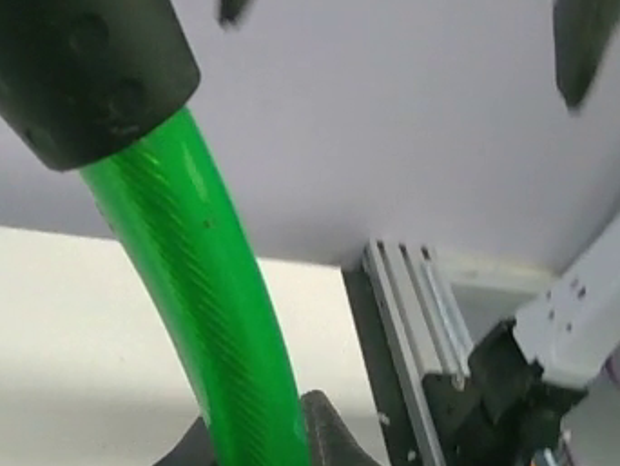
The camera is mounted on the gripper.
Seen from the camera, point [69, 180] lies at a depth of 76.9cm.
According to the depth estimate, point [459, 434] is 63.4cm from the camera.
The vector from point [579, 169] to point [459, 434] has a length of 39.4cm.
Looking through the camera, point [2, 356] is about 59.1cm away.
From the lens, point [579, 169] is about 86.5cm away.
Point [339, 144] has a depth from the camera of 79.3cm.
